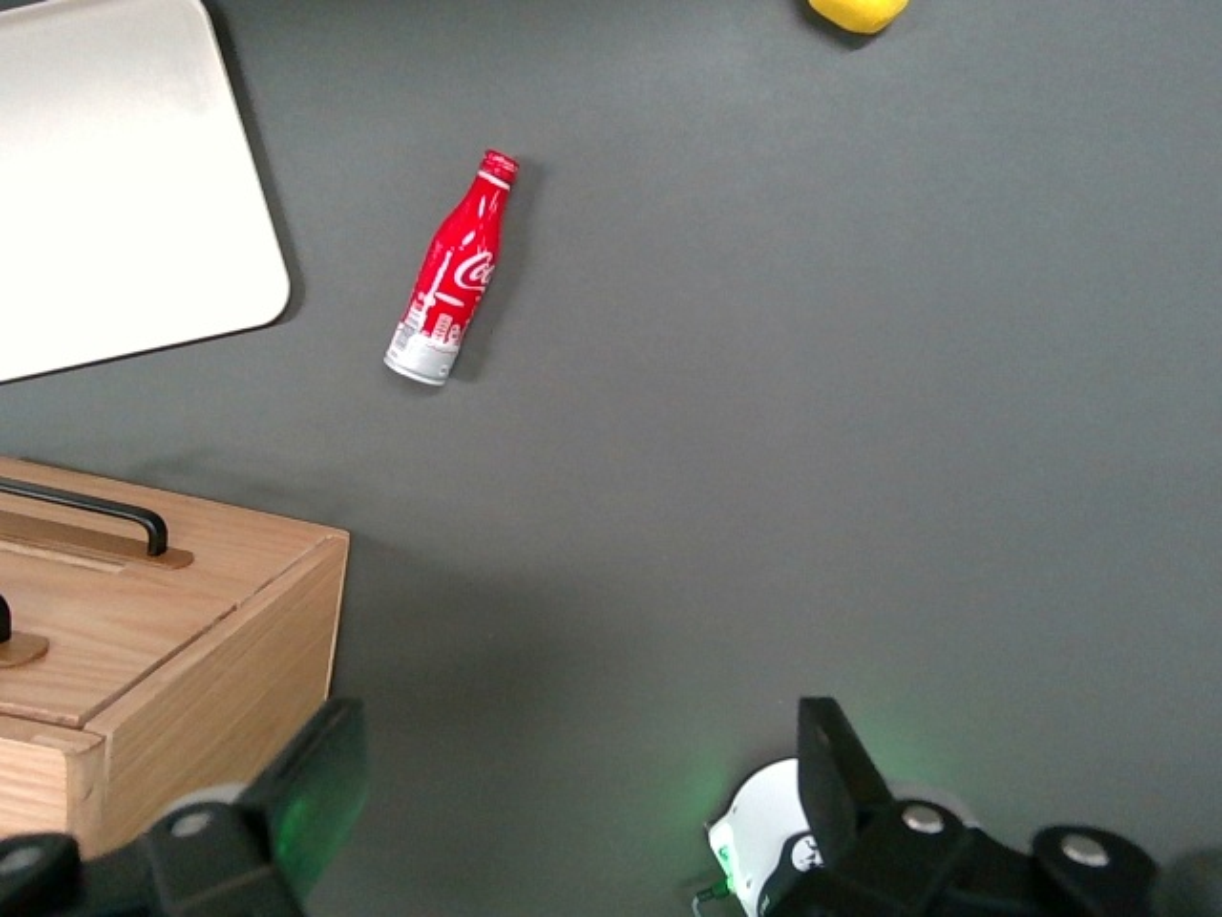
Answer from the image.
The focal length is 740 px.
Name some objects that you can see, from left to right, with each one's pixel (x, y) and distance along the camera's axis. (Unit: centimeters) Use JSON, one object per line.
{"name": "white tray", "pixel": [134, 216], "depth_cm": 60.9}
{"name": "wooden box", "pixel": [161, 679], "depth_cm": 41.6}
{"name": "red coca-cola bottle", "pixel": [455, 272], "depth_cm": 56.8}

